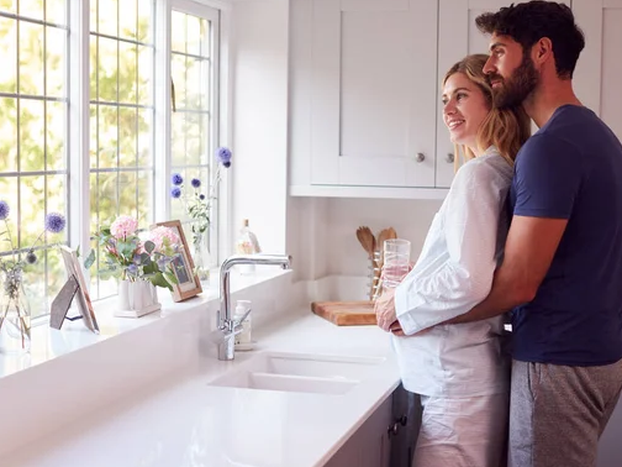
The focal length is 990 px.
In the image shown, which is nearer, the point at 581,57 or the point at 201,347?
the point at 201,347

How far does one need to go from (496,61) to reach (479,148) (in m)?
0.24

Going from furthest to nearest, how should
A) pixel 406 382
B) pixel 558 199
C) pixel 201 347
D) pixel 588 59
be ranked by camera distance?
pixel 588 59 → pixel 201 347 → pixel 406 382 → pixel 558 199

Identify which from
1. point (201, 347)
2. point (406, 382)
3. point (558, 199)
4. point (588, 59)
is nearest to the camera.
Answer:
point (558, 199)

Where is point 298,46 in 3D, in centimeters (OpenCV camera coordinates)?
(-5, -74, 393)

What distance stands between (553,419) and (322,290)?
6.64 feet

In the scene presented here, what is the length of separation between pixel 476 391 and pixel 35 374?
1.07m

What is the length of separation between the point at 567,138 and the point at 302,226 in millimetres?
2062

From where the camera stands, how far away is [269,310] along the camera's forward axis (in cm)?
376

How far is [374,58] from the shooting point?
12.6 feet

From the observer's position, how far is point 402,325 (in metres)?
2.53

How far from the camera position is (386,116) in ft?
12.6

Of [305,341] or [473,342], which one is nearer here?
[473,342]

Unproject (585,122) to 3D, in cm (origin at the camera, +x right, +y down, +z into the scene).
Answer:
(64, -26, 229)

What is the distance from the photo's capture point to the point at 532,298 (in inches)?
91.1

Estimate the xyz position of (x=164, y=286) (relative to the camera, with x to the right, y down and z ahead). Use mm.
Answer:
(-423, 152, 2874)

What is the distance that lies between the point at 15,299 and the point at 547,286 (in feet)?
4.08

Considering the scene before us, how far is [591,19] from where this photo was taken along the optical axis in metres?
3.67

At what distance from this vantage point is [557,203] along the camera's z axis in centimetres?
222

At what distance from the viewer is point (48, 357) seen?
230 cm

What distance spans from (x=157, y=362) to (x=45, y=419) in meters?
0.57

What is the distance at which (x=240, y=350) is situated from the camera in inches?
127

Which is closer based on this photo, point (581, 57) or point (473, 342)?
point (473, 342)
